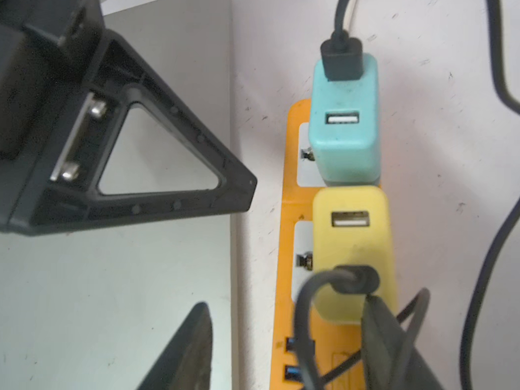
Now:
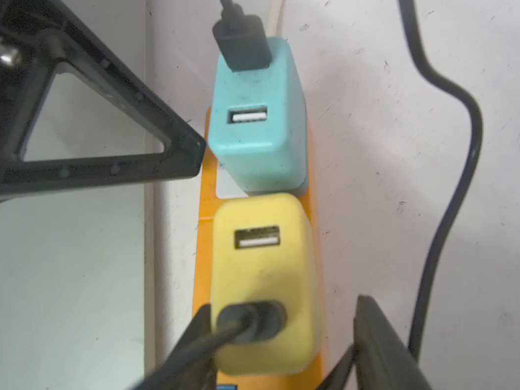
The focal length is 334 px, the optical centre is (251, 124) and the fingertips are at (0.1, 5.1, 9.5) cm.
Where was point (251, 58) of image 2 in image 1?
[347, 71]
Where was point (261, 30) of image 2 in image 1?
[359, 50]
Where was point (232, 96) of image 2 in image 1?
[329, 101]
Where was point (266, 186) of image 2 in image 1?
[347, 178]
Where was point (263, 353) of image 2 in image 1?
[358, 304]
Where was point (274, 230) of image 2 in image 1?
[363, 214]
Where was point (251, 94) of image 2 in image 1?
[345, 100]
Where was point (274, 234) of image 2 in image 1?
[363, 218]
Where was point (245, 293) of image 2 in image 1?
[341, 260]
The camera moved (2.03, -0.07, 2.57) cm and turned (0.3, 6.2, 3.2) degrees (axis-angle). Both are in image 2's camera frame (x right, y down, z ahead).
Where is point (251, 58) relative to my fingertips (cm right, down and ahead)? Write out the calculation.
In image 1: (347, 71)
Lens distortion: small
Corrected for the turn = (347, 71) rotated by (-0.3, -6.2, -3.2) degrees = (306, 70)
Disparity in x = 306 - 251 = 55 px
Pixels from centre = 306 - 251 = 55 px
Depth = (focal length × move right - pixels from centre × move ahead) / disparity = (334 × 2.03 - 55 × 2.57) / 55 = (678.02 - 141.35) / 55 = 536.67 / 55 = 9.8 cm
Right of the camera = (x - centre x) × depth / focal length = (251 - 251) × 9.8 / 334 = 0.0 cm
Down from the camera = (y - centre y) × depth / focal length = (58 - 124) × 9.8 / 334 = -1.9 cm
Offset = (right, down, depth) - fingertips = (0.0, -1.9, 9.8) - (0.1, 5.1, 9.5) = (-0.1, -7.0, 0.3) cm
Would the fingertips close on that exact spot? no
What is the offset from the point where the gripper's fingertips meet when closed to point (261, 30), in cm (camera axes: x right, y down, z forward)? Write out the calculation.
In image 1: (359, 50)
Lens distortion: small
Corrected for the turn = (359, 50) rotated by (-0.3, -6.2, -3.2) degrees = (316, 49)
Disparity in x = 316 - 261 = 55 px
Pixels from centre = 316 - 251 = 65 px
Depth = (focal length × move right - pixels from centre × move ahead) / disparity = (334 × 2.03 - 65 × 2.57) / 55 = (678.02 - 167.05) / 55 = 510.97 / 55 = 9.3 cm
Right of the camera ≈ 0.3 cm
Down from the camera ≈ -2.4 cm
Offset = (right, down, depth) - fingertips = (0.3, -2.4, 9.3) - (0.1, 5.1, 9.5) = (0.2, -7.5, -0.2) cm
Would the fingertips close on that exact spot? no
